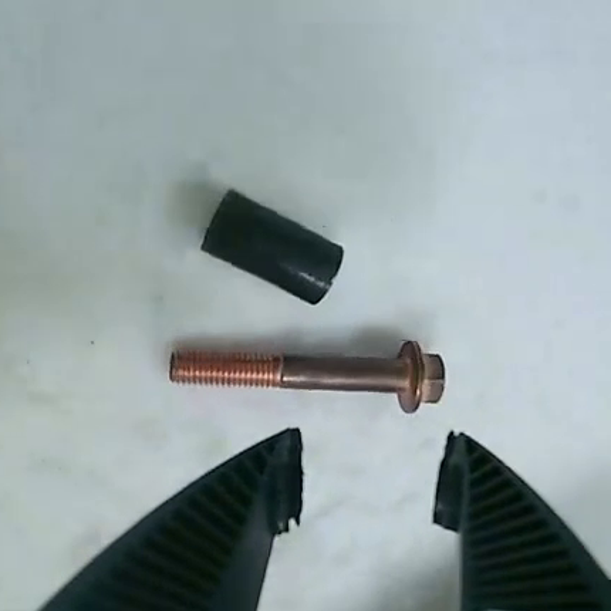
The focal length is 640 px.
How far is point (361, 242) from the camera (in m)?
0.185
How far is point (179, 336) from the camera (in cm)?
17.6
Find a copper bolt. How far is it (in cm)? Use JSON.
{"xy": [310, 370], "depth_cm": 17.4}
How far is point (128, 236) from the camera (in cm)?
16.8
